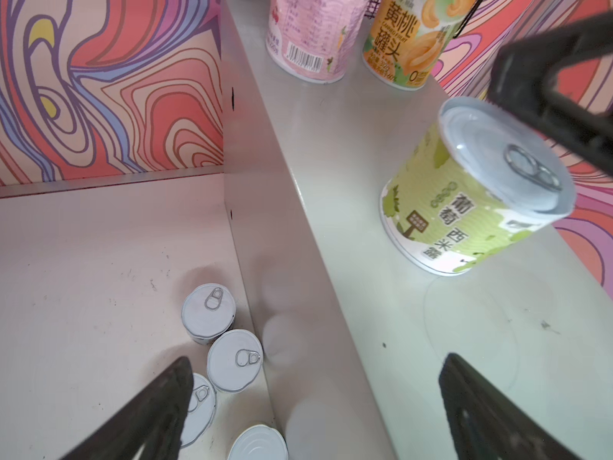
How much distance lies between the green can at pixel (x=474, y=199) and the peach-label can at pixel (x=403, y=43), point to point (cm)? Answer in JSON.

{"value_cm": 17.8}

Which one is closer to the lens, the green can at pixel (x=474, y=199) or the peach-label can at pixel (x=403, y=43), in this image? Answer in JSON.

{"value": "green can"}

Which of the spot at (x=186, y=152) and the spot at (x=21, y=127) is the camera farther from? Answer in JSON.

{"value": "spot at (x=186, y=152)"}

